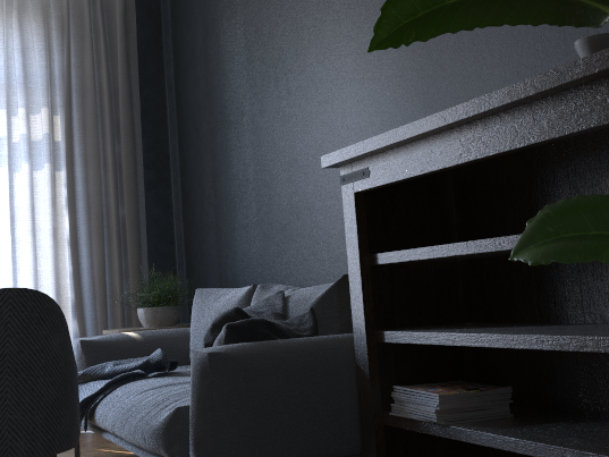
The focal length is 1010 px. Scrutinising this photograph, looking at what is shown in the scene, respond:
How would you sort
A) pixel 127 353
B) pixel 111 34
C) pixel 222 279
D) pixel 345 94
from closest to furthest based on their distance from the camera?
pixel 345 94, pixel 127 353, pixel 222 279, pixel 111 34

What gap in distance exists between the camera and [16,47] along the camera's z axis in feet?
20.0

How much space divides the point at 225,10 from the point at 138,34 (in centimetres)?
131

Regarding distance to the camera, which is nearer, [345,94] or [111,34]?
[345,94]

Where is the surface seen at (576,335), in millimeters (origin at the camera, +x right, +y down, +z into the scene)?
(589, 229, 2245)

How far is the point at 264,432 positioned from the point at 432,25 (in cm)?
210

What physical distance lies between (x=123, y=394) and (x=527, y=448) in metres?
2.16

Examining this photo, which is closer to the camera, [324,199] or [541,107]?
[541,107]

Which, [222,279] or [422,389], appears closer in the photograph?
[422,389]

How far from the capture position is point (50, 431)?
2.72 m

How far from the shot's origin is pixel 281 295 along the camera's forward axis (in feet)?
12.8

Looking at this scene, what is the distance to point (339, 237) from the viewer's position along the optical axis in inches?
166

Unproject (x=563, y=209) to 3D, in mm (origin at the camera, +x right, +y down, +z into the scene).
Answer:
(271, -21, 1079)

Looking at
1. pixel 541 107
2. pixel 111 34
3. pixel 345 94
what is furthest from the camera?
pixel 111 34

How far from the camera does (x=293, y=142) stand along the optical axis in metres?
4.64

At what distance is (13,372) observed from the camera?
2.62 metres

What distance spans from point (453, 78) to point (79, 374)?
2.31m

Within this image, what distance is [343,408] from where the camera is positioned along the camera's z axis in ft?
10.4

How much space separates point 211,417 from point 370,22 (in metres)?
1.68

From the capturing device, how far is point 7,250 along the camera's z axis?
5.96m

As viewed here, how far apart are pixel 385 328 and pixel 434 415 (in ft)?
1.53

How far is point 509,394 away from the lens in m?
2.81

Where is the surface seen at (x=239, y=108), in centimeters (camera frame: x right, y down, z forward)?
(-34, -64, 530)
